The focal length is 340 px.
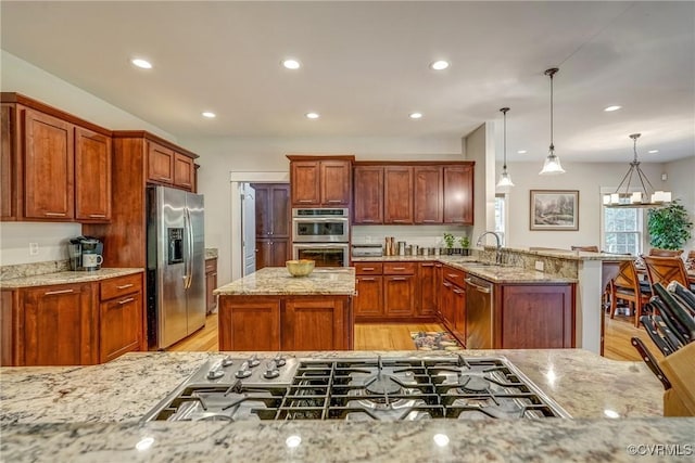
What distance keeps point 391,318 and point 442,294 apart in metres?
0.76

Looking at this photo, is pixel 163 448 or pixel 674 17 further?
pixel 674 17

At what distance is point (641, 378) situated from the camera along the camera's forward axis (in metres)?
0.86

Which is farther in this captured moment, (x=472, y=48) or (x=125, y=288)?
(x=125, y=288)

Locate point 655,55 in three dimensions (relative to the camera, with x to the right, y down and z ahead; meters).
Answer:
(2.52, -1.44, 2.74)

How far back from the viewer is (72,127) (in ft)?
9.55

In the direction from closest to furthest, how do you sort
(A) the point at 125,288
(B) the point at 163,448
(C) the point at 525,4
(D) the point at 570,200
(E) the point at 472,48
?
1. (B) the point at 163,448
2. (C) the point at 525,4
3. (E) the point at 472,48
4. (A) the point at 125,288
5. (D) the point at 570,200

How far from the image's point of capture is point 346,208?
4641 millimetres

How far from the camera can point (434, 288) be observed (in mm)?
4543

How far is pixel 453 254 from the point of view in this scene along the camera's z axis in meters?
5.10

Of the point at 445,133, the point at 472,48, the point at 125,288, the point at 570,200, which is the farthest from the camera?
the point at 570,200

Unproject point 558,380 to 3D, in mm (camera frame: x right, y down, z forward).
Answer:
(549, 387, 872)

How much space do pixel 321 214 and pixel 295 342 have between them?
253cm

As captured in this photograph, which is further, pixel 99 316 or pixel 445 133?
pixel 445 133

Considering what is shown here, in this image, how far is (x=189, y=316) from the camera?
3838mm

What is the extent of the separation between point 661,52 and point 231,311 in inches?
153

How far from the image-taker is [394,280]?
454 centimetres

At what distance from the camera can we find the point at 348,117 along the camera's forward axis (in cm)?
425

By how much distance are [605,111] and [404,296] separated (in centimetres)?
331

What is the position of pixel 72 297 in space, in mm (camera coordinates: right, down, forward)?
(-2170, 522, 2645)

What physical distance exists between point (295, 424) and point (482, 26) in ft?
8.79

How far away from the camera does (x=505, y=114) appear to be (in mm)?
4098

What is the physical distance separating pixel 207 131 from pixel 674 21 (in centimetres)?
499
